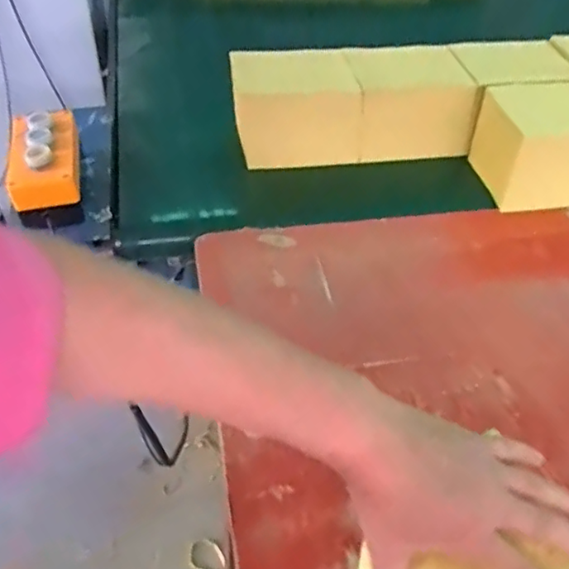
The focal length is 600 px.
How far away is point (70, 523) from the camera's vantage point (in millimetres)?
1186

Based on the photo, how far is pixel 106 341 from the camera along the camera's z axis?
303 millimetres

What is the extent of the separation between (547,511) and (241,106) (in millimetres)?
661

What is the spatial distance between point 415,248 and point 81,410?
0.765 metres

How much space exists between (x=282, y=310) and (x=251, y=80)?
1.220ft

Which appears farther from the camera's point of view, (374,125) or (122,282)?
(374,125)

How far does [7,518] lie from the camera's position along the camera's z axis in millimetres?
1111

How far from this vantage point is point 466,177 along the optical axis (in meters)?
0.926

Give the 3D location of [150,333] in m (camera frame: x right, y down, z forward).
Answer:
(-0.069, 0.025, 0.310)

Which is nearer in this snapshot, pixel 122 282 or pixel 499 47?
pixel 122 282

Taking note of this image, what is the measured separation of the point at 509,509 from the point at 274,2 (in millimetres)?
1520

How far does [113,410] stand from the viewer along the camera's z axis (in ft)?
3.965

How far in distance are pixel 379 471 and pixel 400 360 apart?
0.264m

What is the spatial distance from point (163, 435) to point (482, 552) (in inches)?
32.01

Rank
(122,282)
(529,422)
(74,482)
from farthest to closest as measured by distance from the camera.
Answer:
(74,482) > (529,422) > (122,282)

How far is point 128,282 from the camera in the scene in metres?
0.301

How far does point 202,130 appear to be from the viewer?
0.883 metres

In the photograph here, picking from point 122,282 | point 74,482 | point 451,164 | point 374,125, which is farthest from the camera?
point 74,482

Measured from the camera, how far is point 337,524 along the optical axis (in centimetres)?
49.1

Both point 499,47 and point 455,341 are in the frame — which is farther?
point 499,47

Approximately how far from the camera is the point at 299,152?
854mm

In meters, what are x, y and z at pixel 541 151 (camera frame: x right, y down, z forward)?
(0.322, -0.166, 0.749)

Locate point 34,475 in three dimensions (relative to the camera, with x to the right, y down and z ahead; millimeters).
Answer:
(-475, 364, 1137)
